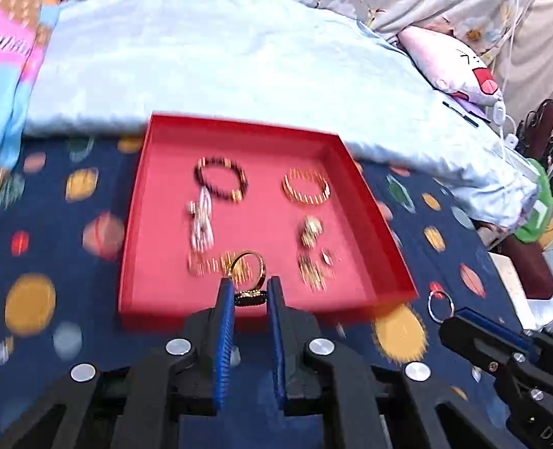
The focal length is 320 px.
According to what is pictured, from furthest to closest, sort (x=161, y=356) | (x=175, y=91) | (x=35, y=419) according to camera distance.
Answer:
(x=175, y=91) > (x=161, y=356) > (x=35, y=419)

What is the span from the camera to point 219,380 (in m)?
0.07

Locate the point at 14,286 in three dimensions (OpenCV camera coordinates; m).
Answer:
(-0.222, 0.058, 0.196)

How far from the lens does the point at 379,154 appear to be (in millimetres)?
460

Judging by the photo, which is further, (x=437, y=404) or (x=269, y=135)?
(x=269, y=135)

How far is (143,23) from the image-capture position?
55.1 cm

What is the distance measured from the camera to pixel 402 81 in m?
0.79

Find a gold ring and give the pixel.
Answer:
(247, 269)

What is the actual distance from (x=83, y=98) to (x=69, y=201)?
15.1 centimetres

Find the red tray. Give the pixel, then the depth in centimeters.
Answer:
(377, 225), 31.7 centimeters

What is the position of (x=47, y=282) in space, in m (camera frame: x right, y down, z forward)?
(-0.192, 0.053, 0.212)

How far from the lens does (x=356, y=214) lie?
1.154 feet

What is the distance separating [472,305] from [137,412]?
40.2 centimetres

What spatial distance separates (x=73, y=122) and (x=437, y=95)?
0.96 m

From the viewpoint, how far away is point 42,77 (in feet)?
1.06

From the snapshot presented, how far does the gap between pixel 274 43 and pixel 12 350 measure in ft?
2.44

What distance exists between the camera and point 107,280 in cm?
23.4

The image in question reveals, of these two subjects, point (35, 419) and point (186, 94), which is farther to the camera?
point (186, 94)

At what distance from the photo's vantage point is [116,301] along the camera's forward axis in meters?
0.23
